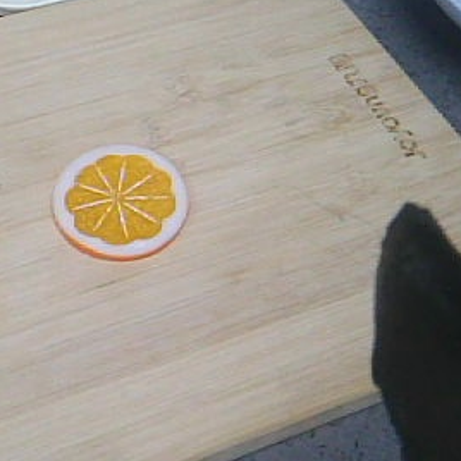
### What gripper opening do I need for the orange slice disc? Use m. Use a full sentence.
Side to side, the width of the orange slice disc is about 0.057 metres.

